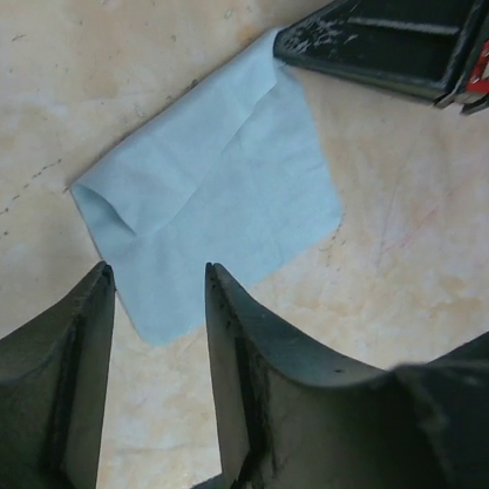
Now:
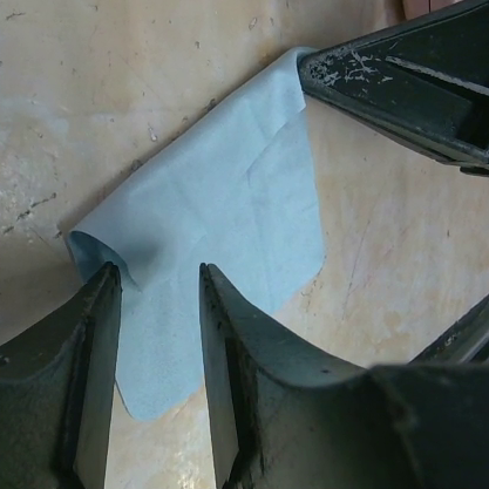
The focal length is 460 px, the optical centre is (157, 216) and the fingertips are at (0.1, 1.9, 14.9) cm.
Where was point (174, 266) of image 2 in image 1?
[169, 216]
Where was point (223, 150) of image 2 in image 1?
[205, 119]
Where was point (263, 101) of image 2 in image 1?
[241, 76]
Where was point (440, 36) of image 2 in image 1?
out of view
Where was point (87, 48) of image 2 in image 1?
[76, 53]
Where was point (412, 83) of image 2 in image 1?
[375, 37]
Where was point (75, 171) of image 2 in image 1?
[75, 143]
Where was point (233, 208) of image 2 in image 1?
[225, 168]
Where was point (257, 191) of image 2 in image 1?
[251, 153]
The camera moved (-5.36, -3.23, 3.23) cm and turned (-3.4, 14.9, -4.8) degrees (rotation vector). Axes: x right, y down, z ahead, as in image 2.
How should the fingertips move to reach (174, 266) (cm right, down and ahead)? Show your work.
Same point in image 1: (169, 216)
Lens distortion: small
Corrected for the turn = (169, 216) rotated by (3.4, -14.9, 4.8) degrees = (49, 184)
Parallax in x = 49 − 174 = -125 px
Pixels from centre = 49 − 157 = -108 px
Depth = (focal length × move right − pixels from centre × move ahead) / parallax = (460 × (-5.36) − (-108) × 3.23) / (-125) = (-2465.6 − (-348.84)) / (-125) = -2116.76 / (-125) = 16.9 cm
Right of the camera = (x − centre x) × depth / focal length = (174 − 157) × 16.9 / 460 = 0.6 cm
Down from the camera = (y − centre y) × depth / focal length = (266 − 216) × 16.9 / 460 = 1.8 cm
From the fingertips = (right, down, depth) − fingertips = (0.6, 1.8, 16.9) − (0.1, 1.9, 14.9) = (0.5, -0.1, 2.0) cm
If I closed now, would that point be between the fingertips? maybe
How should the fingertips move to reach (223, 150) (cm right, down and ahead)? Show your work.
Same point in image 1: (205, 119)
Lens distortion: small
Corrected for the turn = (205, 119) rotated by (3.4, -14.9, 4.8) degrees = (94, 89)
Parallax in x = 94 − 223 = -129 px
Pixels from centre = 94 − 157 = -63 px
Depth = (focal length × move right − pixels from centre × move ahead) / parallax = (460 × (-5.36) − (-63) × 3.23) / (-129) = (-2465.6 − (-203.49)) / (-129) = -2262.11 / (-129) = 17.5 cm
Right of the camera = (x − centre x) × depth / focal length = (223 − 157) × 17.5 / 460 = 2.5 cm
Down from the camera = (y − centre y) × depth / focal length = (150 − 216) × 17.5 / 460 = -2.5 cm
From the fingertips = (right, down, depth) − fingertips = (2.5, -2.5, 17.5) − (0.1, 1.9, 14.9) = (2.4, -4.4, 2.6) cm
If I closed now, would that point be between the fingertips? no
